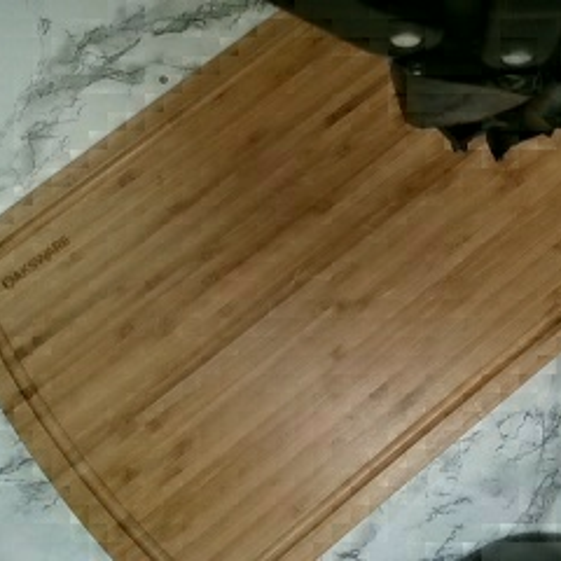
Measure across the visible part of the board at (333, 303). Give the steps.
Physical size ≈ 29.4 cm
Endpoints: (172, 89), (443, 450)
Apparent size = √((443 - 172)² + (450 - 89)²) = 451 px
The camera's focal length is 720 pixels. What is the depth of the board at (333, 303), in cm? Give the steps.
Depth = focal length × physical size / apparent size = 720 × 29.4 / 451 = 46.9 cm
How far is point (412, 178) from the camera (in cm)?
47.3
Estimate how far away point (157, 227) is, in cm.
46.7
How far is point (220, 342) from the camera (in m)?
0.456
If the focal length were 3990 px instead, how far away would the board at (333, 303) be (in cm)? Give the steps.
Depth = focal length × physical size / apparent size = 3990 × 29.4 / 451 = 260.1 cm
